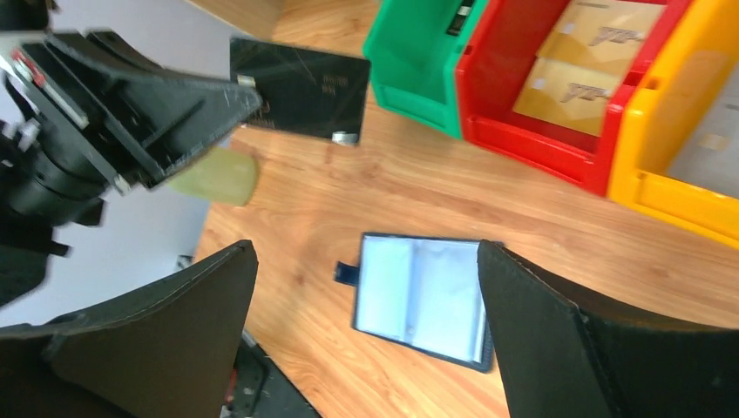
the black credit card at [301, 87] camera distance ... 22.6 cm
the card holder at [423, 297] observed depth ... 33.8 cm
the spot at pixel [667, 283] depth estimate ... 22.7 cm
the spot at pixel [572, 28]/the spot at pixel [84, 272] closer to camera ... The spot at pixel [572, 28]
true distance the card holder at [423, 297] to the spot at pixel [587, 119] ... 19.5 cm
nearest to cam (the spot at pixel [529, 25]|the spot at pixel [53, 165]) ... The spot at pixel [53, 165]
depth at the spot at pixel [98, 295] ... 69.7 cm
